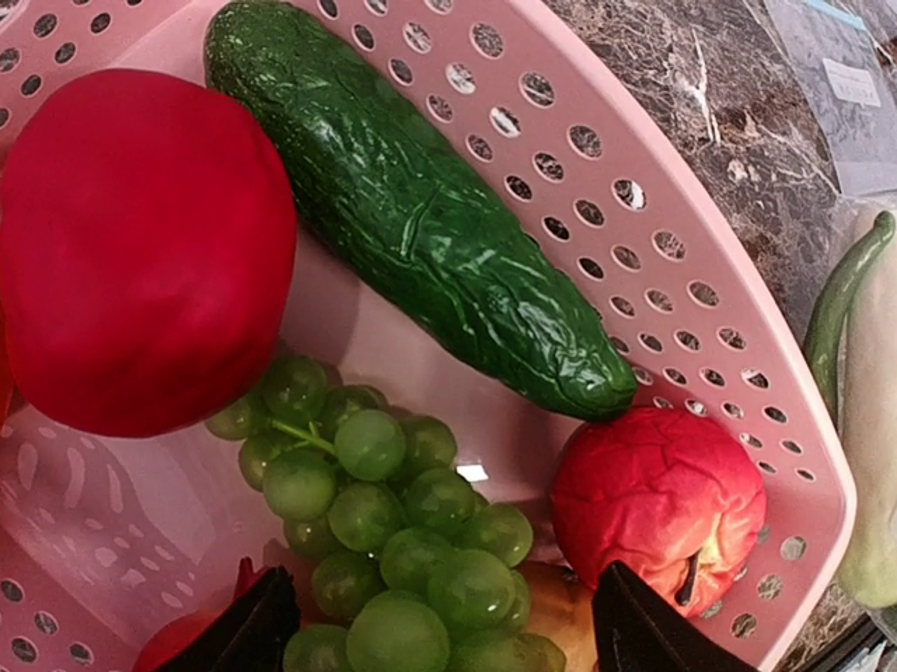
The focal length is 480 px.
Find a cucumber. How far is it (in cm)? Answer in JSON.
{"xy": [421, 224], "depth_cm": 11.1}
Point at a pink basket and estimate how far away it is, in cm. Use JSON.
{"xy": [702, 322], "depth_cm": 10.6}
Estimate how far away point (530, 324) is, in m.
0.12
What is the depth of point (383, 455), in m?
0.11
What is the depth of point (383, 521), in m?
0.11
